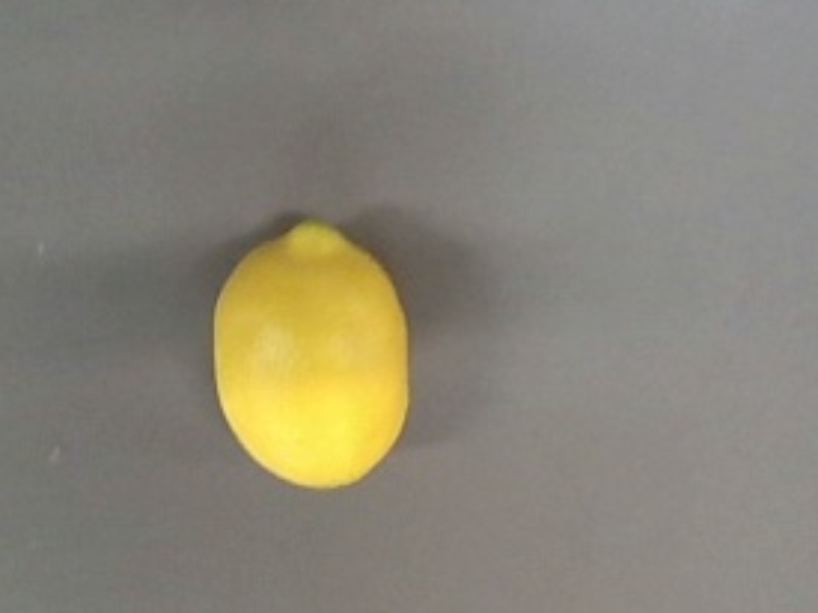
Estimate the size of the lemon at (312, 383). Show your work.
Actual size: about 8.8 cm
Endpoints: (312, 221), (312, 486)
Size in pixels = 486 - 221 = 265 px
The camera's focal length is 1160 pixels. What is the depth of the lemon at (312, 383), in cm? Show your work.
Depth = focal length * actual size / size in pixels = 1160 * 8.8 / 265 = 38.5 cm
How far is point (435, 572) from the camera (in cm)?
45.5
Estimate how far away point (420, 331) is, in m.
0.419
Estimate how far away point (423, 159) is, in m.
0.397
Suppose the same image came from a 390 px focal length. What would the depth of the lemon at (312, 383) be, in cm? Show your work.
Depth = focal length * actual size / size in pixels = 390 * 8.8 / 265 = 13.0 cm
